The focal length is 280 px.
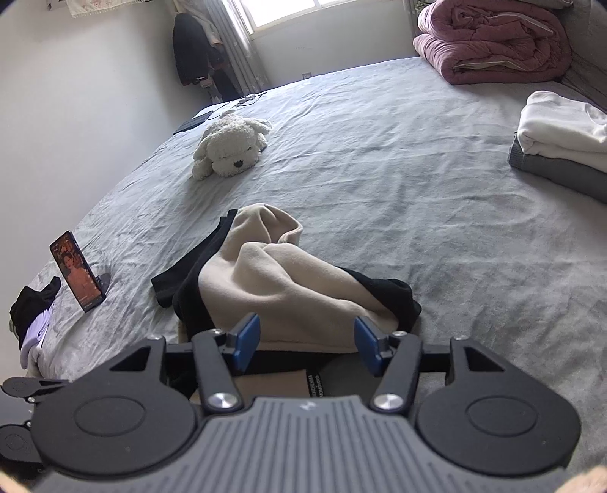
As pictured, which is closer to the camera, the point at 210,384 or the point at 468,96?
the point at 210,384

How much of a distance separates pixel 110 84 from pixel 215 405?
2462 millimetres

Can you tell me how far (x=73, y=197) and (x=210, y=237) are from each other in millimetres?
1732

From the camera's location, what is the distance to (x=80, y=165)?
1.417 meters

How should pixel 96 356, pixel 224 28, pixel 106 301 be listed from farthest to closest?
pixel 224 28 → pixel 106 301 → pixel 96 356

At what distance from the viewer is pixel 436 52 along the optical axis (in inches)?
26.90

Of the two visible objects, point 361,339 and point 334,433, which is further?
point 361,339

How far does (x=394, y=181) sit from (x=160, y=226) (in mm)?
491

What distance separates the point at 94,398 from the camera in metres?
0.046

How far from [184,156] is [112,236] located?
462mm

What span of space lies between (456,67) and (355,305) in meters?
0.847

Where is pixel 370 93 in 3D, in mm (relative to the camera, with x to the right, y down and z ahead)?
(209, -517, 798)

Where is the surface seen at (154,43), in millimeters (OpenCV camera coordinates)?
(-1373, -1890, 1750)

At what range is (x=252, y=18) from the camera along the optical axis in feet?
6.536

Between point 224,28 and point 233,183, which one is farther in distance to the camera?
point 224,28

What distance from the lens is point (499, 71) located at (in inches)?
22.62

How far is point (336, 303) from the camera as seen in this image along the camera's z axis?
0.205 metres

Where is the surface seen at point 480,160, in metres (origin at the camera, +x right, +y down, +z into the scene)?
(0.272, -0.143, 0.362)

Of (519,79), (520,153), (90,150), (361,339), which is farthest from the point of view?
(90,150)

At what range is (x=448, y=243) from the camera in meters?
0.280

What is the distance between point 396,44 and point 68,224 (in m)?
2.823

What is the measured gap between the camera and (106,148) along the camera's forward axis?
1.596 m

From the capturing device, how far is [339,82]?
1.042 m
